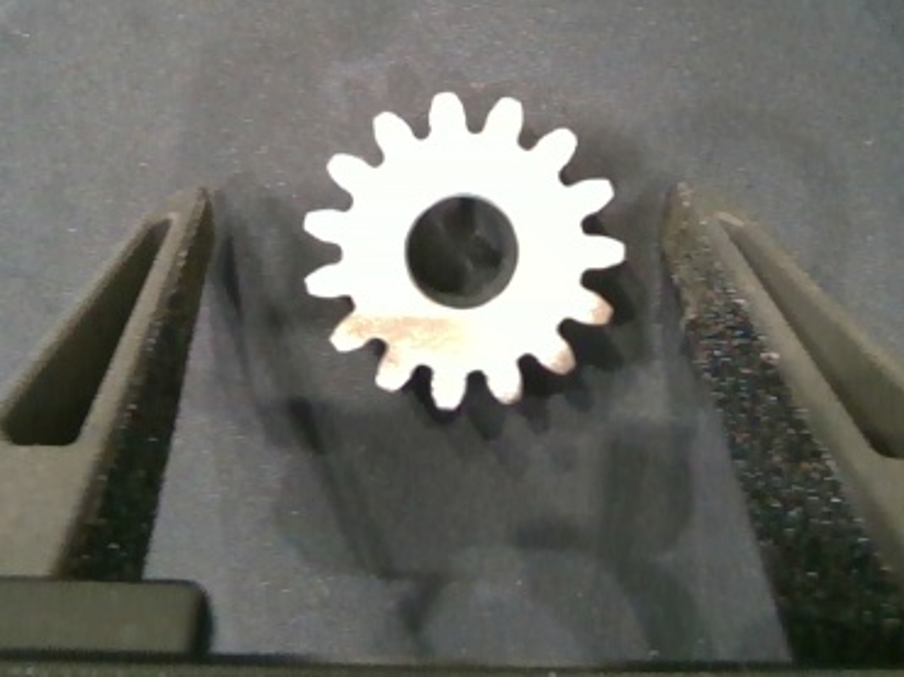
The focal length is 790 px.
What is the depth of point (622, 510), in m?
0.134
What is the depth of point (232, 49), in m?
0.134
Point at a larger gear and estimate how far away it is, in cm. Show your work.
Pixel: (459, 164)
Endpoints: (343, 255), (623, 243)
Apparent span = √((623 - 343)² + (255 - 243)²) = 280 px
Real span ≈ 3.8 cm
Depth = focal length × real span / apparent span = 790 × 3.8 / 280 = 10.7 cm
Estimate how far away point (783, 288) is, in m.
0.099
